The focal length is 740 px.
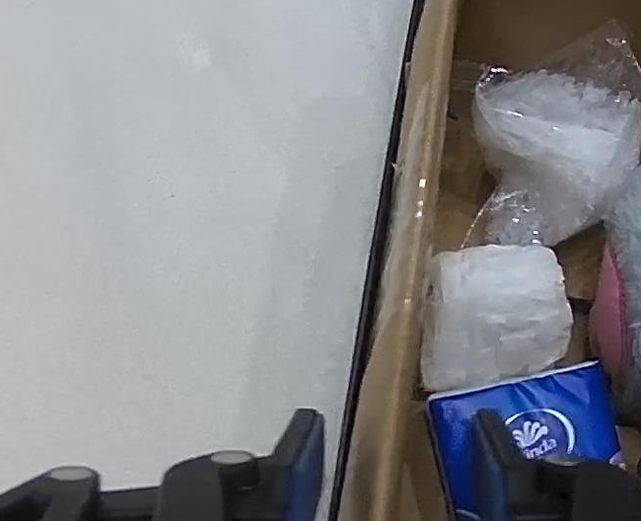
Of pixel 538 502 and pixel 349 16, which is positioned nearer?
pixel 538 502

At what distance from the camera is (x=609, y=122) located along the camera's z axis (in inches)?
7.81

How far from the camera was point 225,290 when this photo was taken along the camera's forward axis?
24.8cm

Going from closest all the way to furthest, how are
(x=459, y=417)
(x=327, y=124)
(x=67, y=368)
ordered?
(x=459, y=417) → (x=67, y=368) → (x=327, y=124)

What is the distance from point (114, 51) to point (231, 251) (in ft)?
0.386

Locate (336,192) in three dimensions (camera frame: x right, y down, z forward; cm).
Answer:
(0.6, -2.4, 26.3)

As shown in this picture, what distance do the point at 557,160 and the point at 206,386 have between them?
129 mm

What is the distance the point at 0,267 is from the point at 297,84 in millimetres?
136

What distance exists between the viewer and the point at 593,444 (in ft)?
0.576

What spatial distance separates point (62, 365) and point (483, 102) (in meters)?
0.161

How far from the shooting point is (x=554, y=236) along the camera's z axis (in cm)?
21.5

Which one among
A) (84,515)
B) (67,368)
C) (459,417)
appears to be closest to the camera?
(84,515)

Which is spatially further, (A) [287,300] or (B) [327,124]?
(B) [327,124]

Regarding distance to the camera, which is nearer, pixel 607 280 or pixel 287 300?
pixel 607 280

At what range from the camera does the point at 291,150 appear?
0.895ft

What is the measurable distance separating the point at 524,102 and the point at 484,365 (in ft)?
0.250

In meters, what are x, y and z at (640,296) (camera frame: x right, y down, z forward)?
(0.079, 0.009, 0.169)

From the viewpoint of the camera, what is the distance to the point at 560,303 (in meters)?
0.190

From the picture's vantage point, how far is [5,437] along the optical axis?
228mm

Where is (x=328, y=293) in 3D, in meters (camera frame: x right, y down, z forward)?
(0.003, 0.011, 0.245)

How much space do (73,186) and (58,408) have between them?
88mm

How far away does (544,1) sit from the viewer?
20.2cm

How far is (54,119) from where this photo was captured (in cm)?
29.0
